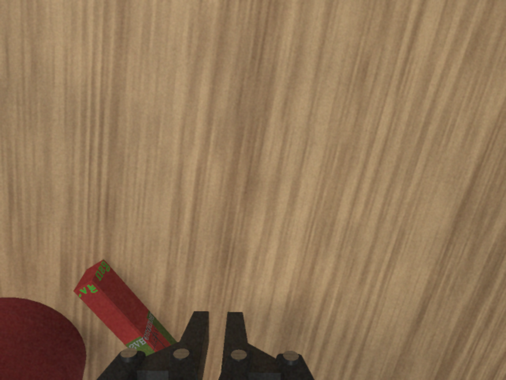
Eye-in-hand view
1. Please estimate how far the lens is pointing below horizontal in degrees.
69
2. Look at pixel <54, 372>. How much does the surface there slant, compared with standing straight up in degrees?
10
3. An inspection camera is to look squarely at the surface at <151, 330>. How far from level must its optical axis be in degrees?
0
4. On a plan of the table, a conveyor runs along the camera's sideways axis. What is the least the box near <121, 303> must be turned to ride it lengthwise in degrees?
59
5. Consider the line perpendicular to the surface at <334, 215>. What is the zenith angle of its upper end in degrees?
0
